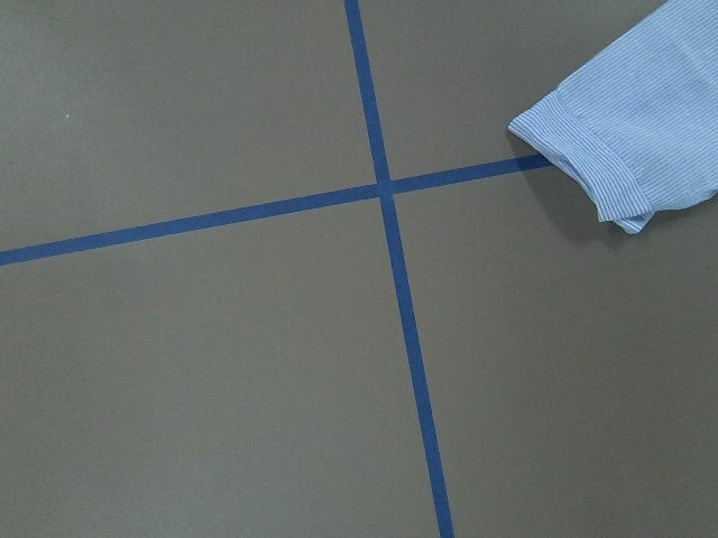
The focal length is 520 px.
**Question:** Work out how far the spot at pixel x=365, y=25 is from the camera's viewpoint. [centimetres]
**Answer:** 37.7

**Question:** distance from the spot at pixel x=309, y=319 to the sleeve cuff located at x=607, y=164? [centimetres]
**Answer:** 23.2

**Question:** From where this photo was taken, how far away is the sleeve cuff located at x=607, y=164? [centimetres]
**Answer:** 35.4

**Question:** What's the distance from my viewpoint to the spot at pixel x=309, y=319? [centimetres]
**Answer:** 37.3

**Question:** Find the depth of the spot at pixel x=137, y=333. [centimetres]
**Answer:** 37.6

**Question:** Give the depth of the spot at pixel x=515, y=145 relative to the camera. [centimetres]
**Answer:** 37.3

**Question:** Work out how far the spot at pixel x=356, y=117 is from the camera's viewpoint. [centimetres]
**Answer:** 37.5

